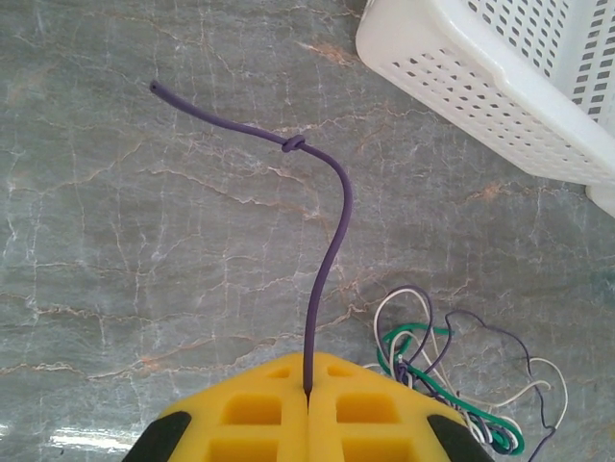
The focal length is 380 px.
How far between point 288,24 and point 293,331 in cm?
18.3

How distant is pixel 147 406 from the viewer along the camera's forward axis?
194 mm

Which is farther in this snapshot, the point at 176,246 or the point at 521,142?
the point at 521,142

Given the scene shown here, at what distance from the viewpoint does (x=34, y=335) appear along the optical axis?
173 mm

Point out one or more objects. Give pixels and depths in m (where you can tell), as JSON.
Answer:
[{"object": "white basket wall", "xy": [480, 87], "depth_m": 0.191}, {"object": "purple cable", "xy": [347, 202]}]

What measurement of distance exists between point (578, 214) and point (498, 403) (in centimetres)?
18.8

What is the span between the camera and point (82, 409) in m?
0.182

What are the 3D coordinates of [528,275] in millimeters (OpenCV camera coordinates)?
(192, 37, 319)

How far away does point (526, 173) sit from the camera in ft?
1.036

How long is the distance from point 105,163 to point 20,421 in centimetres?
12.5

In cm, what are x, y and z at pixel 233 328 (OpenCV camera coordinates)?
(-3.9, 5.4, 21.3)

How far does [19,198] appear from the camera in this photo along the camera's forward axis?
6.68 inches

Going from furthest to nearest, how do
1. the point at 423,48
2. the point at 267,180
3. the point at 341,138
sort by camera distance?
1. the point at 341,138
2. the point at 267,180
3. the point at 423,48

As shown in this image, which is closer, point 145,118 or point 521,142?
point 145,118

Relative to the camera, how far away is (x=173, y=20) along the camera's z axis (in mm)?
196

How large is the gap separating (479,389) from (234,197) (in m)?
0.245

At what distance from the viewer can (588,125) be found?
0.173 metres

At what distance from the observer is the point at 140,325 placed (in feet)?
0.631
